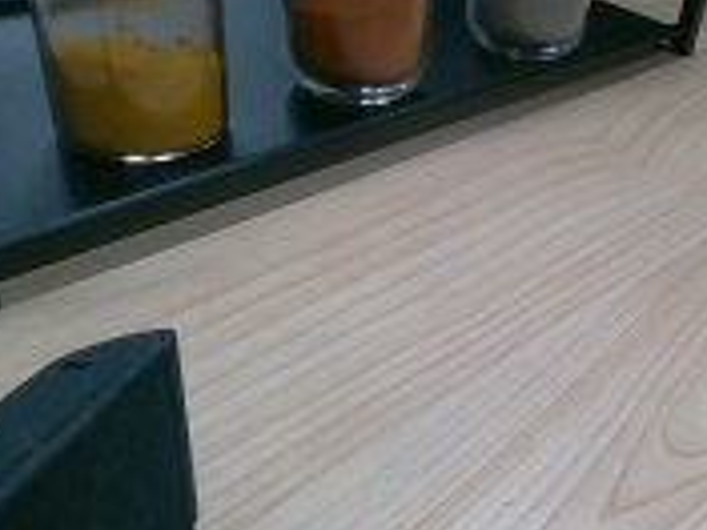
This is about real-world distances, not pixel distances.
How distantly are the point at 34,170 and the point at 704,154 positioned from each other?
0.287 m

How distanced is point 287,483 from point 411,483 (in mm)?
30

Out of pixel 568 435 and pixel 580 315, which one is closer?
pixel 568 435

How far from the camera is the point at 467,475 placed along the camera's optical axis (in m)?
0.218

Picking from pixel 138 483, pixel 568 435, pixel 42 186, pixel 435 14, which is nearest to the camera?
pixel 138 483

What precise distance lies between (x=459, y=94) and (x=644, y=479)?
0.708ft

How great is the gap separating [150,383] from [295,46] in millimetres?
316

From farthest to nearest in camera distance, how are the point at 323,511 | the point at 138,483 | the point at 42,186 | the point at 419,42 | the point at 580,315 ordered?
1. the point at 419,42
2. the point at 42,186
3. the point at 580,315
4. the point at 323,511
5. the point at 138,483

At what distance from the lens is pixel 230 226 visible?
31.5 cm

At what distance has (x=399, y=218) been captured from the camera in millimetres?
328

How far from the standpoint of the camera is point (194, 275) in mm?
287

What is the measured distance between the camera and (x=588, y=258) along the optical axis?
312mm

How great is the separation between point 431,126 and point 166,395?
31.1 cm

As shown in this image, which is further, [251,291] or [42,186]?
[42,186]

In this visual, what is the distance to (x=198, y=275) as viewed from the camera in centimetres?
28.7

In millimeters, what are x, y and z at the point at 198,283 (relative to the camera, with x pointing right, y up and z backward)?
(-47, -6, -284)

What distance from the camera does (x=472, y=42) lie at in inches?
17.92

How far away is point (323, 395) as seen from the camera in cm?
24.1

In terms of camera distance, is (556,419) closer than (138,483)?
No

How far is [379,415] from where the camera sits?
235mm

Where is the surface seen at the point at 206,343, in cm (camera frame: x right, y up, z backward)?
(-4.1, -2.3, -25.8)

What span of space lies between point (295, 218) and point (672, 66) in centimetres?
28.8

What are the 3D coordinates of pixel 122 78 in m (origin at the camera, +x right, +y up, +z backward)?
(-0.076, 0.062, -0.313)
